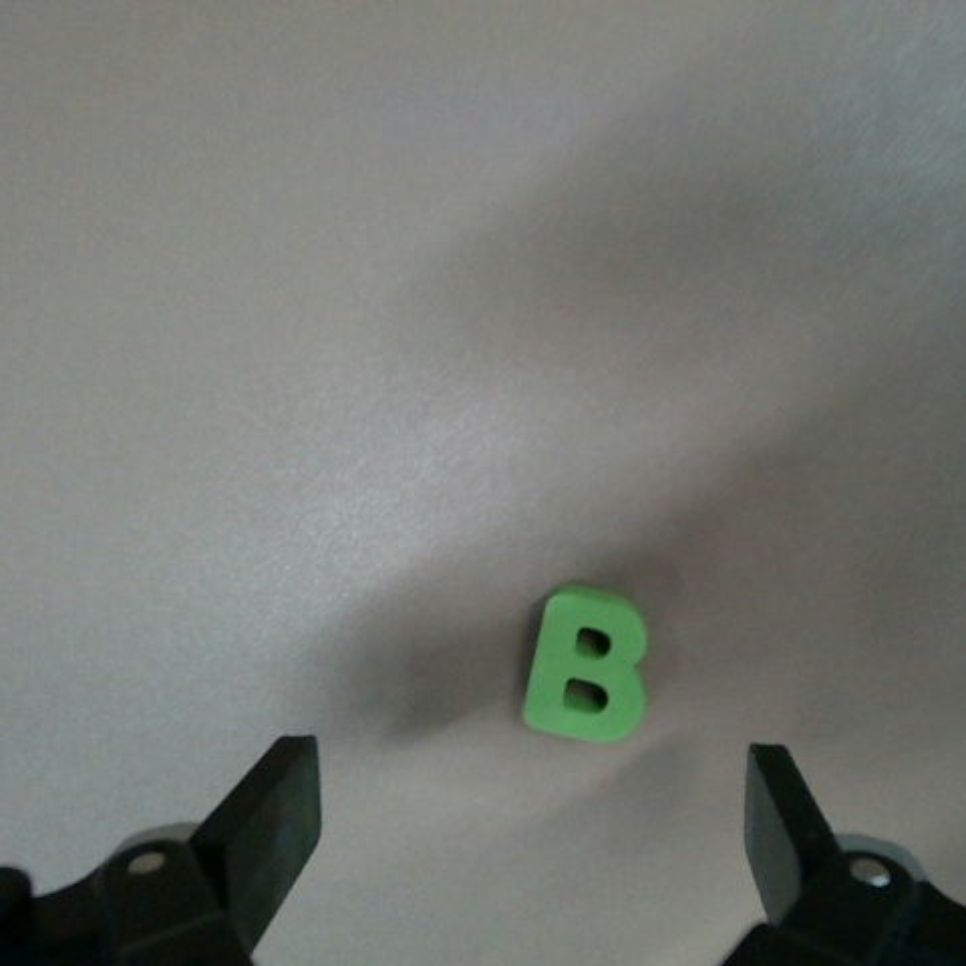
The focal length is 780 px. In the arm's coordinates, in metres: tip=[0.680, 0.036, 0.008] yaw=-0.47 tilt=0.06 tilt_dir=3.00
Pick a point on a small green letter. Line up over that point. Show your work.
Small green letter: at (586, 695)
Spot straight below the gripper: (539, 762)
Error right in the picture: about 0.012 m
Error up in the picture: about 0.016 m
Picture right, in the arm's axes = (cos(yaw), sin(yaw)) = (cos(-0.47), sin(-0.47)) = (0.892, -0.453)
Picture up, in the arm's axes = (-sin(yaw), cos(yaw)) = (0.453, 0.892)
Move = error right * picture right + error up * picture up = 0.012 * (0.892, -0.453) + 0.016 * (0.453, 0.892) = (0.018, 0.009) m
New position = tip + move = (0.680, 0.036) + (0.018, 0.009) = (0.698, 0.045) m
Distance to move = sqrt(0.018^2 + 0.009^2) = 0.02012 m
Already lined up (within 0.02 m)? 0.02012 >= 0.02, so no
